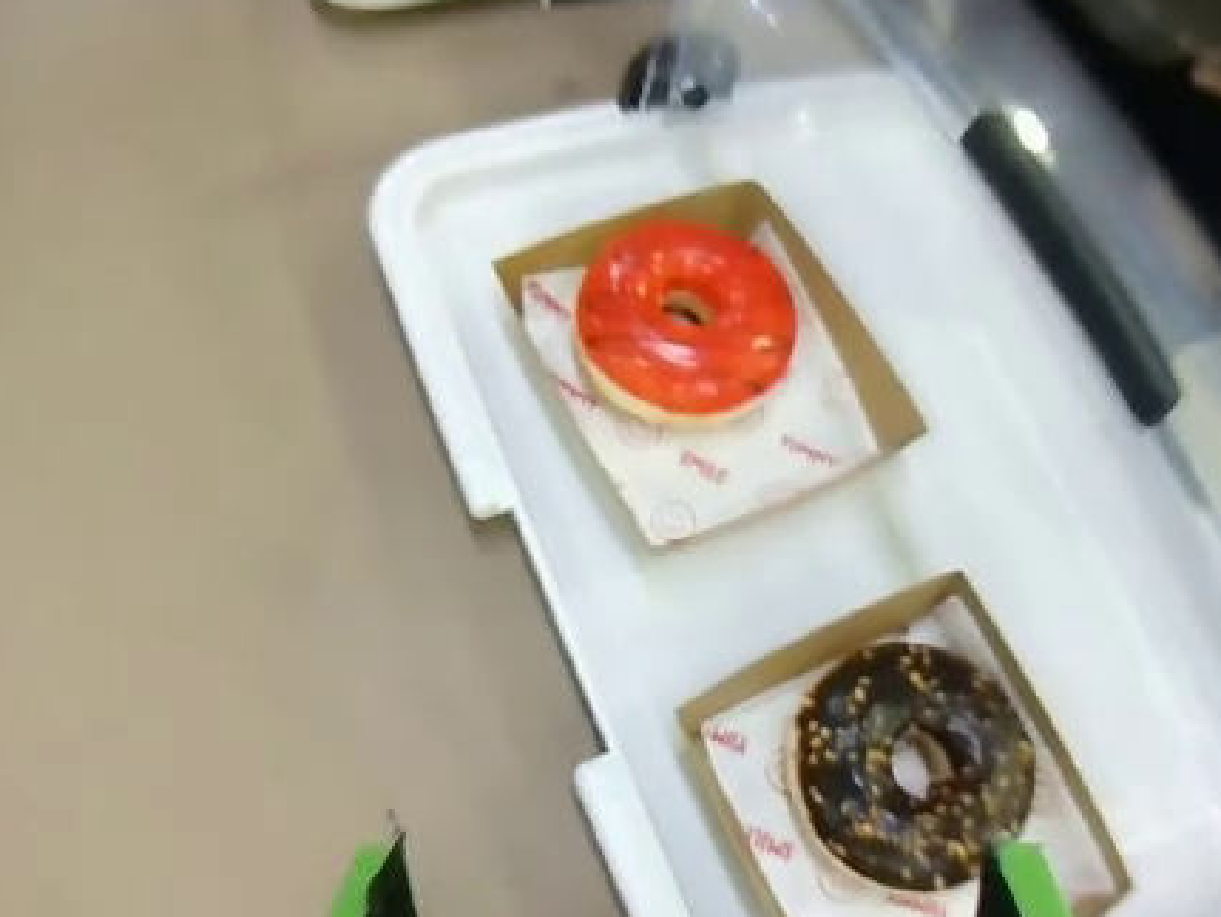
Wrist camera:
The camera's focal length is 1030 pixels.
Input: Using only one horizontal arrow key, which one, left or right, walks a crosshair from the chocolate donut seen at [921, 699] onto the red-glazed donut seen at [688, 319]?
Output: left
Input: In a copy of this image mirrored left-to-right, is the red-glazed donut seen at [688, 319] to the left or right of the chocolate donut seen at [921, 699]?
Output: right
